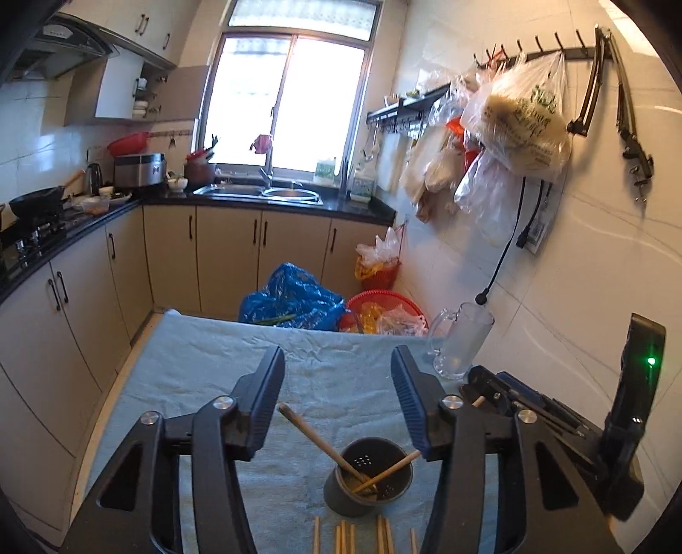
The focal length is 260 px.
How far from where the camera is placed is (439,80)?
688 mm

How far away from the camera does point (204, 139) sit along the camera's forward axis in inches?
60.62

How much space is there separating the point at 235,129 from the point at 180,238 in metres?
0.948

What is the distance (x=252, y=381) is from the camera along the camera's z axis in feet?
0.310

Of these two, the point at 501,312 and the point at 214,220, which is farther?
the point at 214,220

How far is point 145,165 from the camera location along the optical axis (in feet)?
3.365

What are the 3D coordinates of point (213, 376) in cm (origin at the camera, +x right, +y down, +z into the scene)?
(-21.5, 15.8, 39.3)

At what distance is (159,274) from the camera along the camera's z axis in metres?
1.340

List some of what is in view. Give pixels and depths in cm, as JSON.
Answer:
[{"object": "dark perforated utensil holder", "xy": [369, 477], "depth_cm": 24.3}, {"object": "blue bag", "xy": [294, 301], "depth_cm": 86.1}]

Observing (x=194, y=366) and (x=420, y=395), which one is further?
(x=194, y=366)

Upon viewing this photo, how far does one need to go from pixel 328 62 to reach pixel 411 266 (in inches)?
64.53

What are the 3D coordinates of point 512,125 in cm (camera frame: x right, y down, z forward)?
(35.3, -32.2, 37.0)

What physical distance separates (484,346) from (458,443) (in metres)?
0.734

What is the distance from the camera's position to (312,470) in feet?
0.950

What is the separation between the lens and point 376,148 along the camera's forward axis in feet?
5.162

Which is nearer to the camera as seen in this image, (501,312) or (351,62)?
(501,312)

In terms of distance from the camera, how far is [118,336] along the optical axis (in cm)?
99.1

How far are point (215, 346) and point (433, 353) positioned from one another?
465 mm
